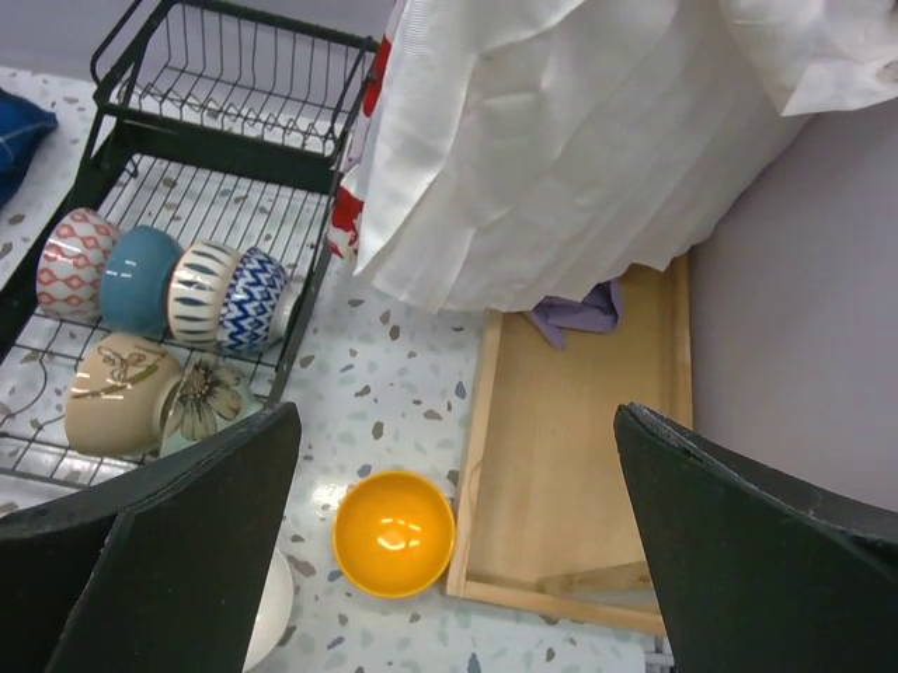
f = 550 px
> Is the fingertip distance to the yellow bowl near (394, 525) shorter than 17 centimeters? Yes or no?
No.
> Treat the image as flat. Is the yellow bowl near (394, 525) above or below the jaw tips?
Below.
